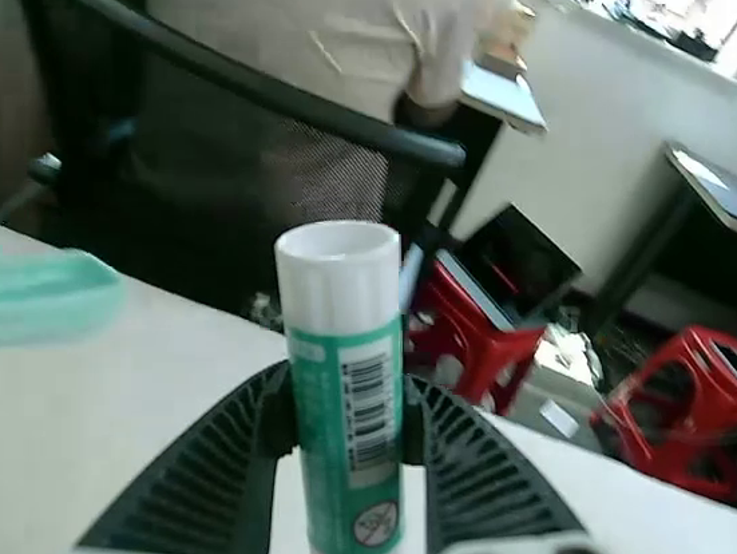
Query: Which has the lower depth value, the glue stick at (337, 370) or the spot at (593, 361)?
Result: the glue stick at (337, 370)
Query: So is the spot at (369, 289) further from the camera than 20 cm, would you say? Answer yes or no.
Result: no
